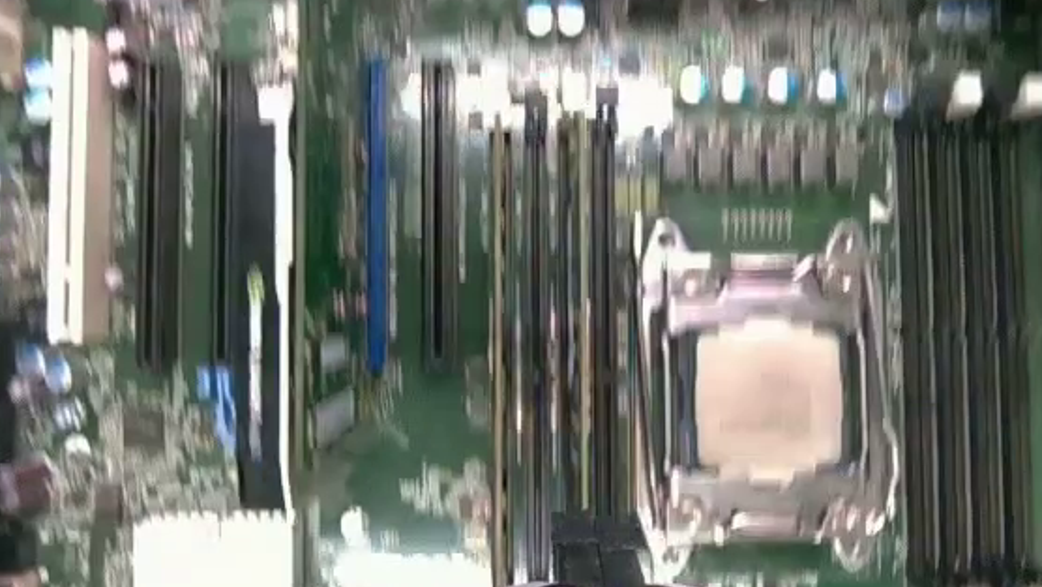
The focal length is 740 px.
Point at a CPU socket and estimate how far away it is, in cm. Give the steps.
Location: (765, 432)
Opposite edges: (766, 254), (766, 541)
Apparent span = 541 - 254 = 287 px
Real span ≈ 8.4 cm
Depth = focal length · real span / apparent span = 740 · 8.4 / 287 = 21.7 cm
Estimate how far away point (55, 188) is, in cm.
20.4
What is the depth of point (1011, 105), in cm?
21.5
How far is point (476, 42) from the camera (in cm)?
22.4
